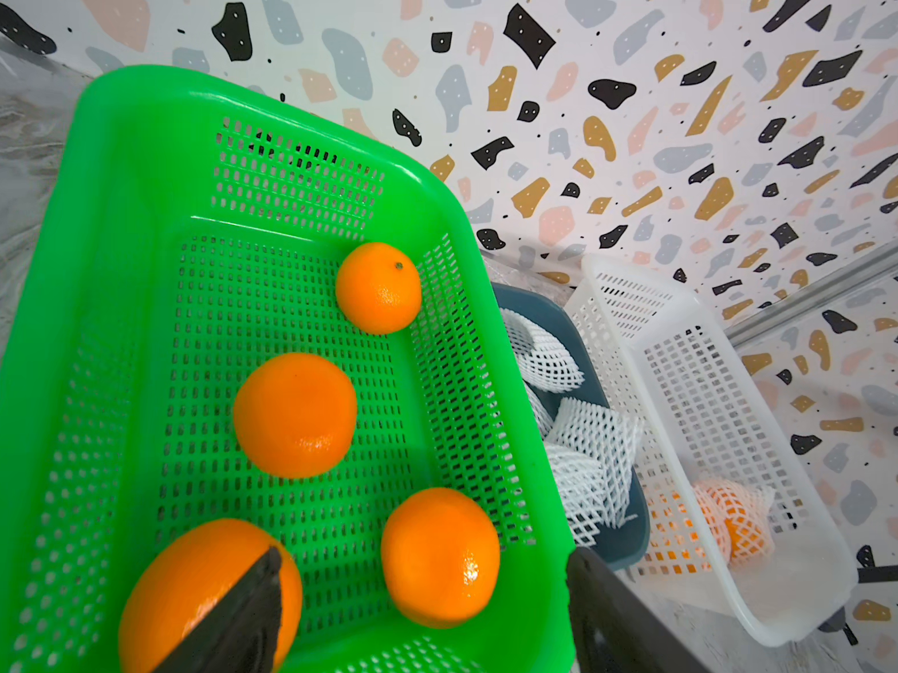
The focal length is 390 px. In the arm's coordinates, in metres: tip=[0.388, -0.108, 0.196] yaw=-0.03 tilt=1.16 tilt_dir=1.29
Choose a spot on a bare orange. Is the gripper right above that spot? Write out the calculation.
Bare orange: pixel (294, 413)
Going straight down, the gripper lands at: (272, 613)
Offset right in the image ≈ -0.020 m (measured parallel to the ground, though from here the point appears right of the landing spot)
Offset up in the image ≈ 0.086 m
Image right, in the arm's axes = (cos(yaw), sin(yaw)) = (cos(-0.03), sin(-0.03)) = (1.000, -0.030)
Image up, in the arm's axes = (-sin(yaw), cos(yaw)) = (0.030, 1.000)
Move = offset right × image right + offset up × image up = -0.020 × (1.000, -0.030) + 0.086 × (0.030, 1.000) = (-0.017, 0.087) m
Goal = tip + move = (0.388, -0.108) + (-0.017, 0.087) = (0.371, -0.021) m
Length of the move = √((-0.017)² + 0.087²) = 0.089 m
Lined up (within 0.02 m)? 0.089 ≥ 0.02, so no
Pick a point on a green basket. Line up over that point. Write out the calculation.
Green basket: pixel (217, 198)
Going straight down, the gripper lands at: (272, 613)
Offset right in the image ≈ -0.105 m
Offset up in the image ≈ 0.249 m
Image right, in the arm's axes = (cos(yaw), sin(yaw)) = (cos(-0.03), sin(-0.03)) = (1.000, -0.030)
Image up, in the arm's axes = (-sin(yaw), cos(yaw)) = (0.030, 1.000)
Move = offset right × image right + offset up × image up = -0.105 × (1.000, -0.030) + 0.249 × (0.030, 1.000) = (-0.098, 0.252) m
Goal = tip + move = (0.388, -0.108) + (-0.098, 0.252) = (0.290, 0.144) m
Length of the move = √((-0.098)² + 0.252²) = 0.270 m
Lined up to begin with (within 0.02 m)? 0.270 ≥ 0.02, so no
